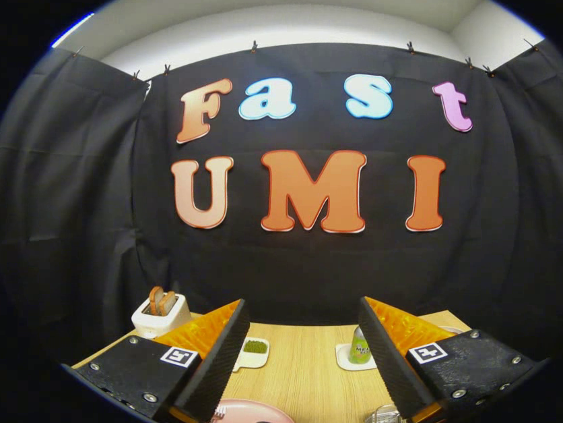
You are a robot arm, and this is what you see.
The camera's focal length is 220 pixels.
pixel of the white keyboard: Not in view.
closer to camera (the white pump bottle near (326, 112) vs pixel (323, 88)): Not found.
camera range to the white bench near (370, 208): No white bench in view.
